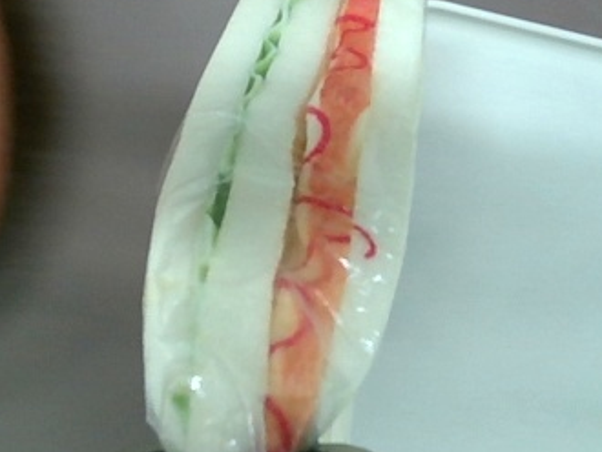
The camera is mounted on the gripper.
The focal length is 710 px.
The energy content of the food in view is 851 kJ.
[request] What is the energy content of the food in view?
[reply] The energy content of the food is 851 kJ.
[request] How far does the camera sit from the sandwich at column 289, row 232? I need it in centimetres.
[reply] 13.1 cm
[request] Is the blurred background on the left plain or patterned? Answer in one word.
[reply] Plain
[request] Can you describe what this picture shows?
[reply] A wrapped white-bread sandwich with green, orange-red and thin pink fillings is seen up close, with a pale, flat object with a raised edge on the right.
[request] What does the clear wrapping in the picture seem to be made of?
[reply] It seems to be made of thin plastic film.
